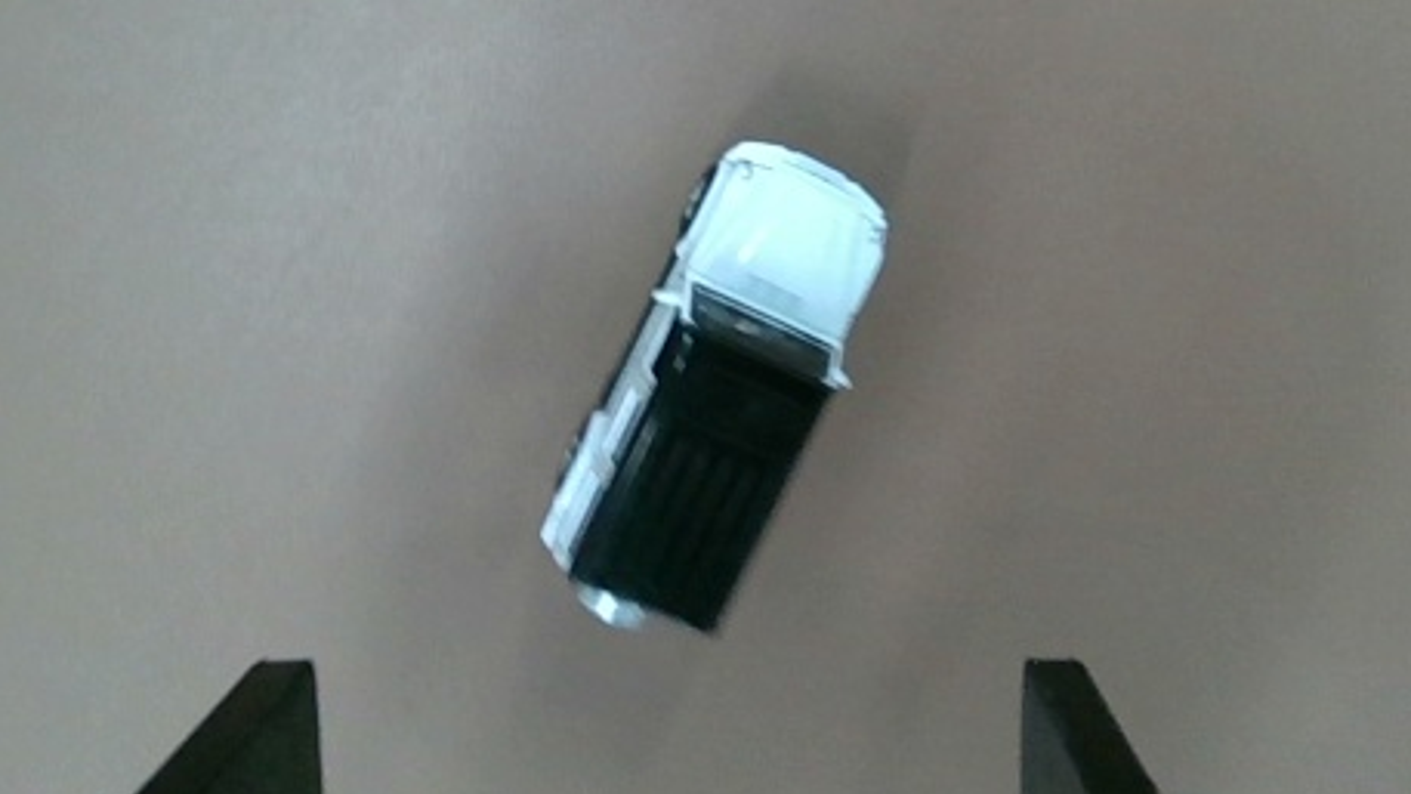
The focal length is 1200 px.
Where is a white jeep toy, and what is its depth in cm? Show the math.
Pixel: (711, 397)
Endpoints: (610, 623), (829, 169)
Size in the image = √((829 - 610)² + (623 - 169)²) = 504 px
True size ≈ 13.3 cm
Depth = focal length · true size / size in the image = 1200 · 13.3 / 504 = 31.7 cm
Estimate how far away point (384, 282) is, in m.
0.329
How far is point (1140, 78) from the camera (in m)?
0.354
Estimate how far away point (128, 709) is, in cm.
32.8
